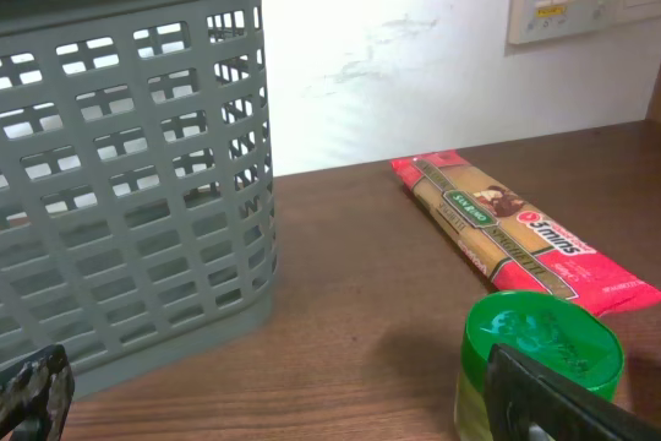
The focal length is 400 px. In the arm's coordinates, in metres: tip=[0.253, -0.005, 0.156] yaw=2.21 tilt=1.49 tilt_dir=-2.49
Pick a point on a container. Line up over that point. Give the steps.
Container: pixel (530, 320)
Spot straight below the gripper: below the picture
Offset right in the picture ≈ 0.115 m
Offset up in the picture ≈ 0.085 m
Picture right, in the arm's axes = (cos(yaw), sin(yaw)) = (cos(2.21), sin(2.21)) = (-0.597, 0.803)
Picture up, in the arm's axes = (-sin(yaw), cos(yaw)) = (-0.803, -0.597)
Move = offset right * picture right + offset up * picture up = 0.115 * (-0.597, 0.803) + 0.085 * (-0.803, -0.597) = (-0.137, 0.042) m
New position = tip + move = (0.253, -0.005) + (-0.137, 0.042) = (0.116, 0.037) m
Distance to move = sqrt((-0.137)^2 + 0.042^2) = 0.143 m
Lined up already (within 0.02 m)? 0.143 >= 0.02, so no
